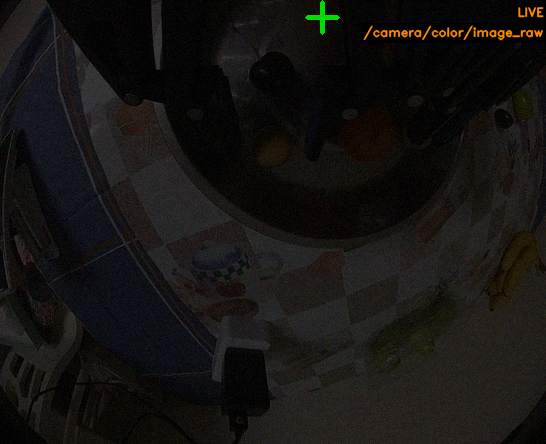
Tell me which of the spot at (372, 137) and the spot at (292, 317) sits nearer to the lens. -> The spot at (372, 137).
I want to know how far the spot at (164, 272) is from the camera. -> 6.9 inches.
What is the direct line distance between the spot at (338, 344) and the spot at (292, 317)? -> 4.0 inches.
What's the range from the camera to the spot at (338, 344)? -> 10.0 inches.
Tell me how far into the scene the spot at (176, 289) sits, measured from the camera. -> 7.2 inches.
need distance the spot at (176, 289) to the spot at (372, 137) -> 7.9 inches.
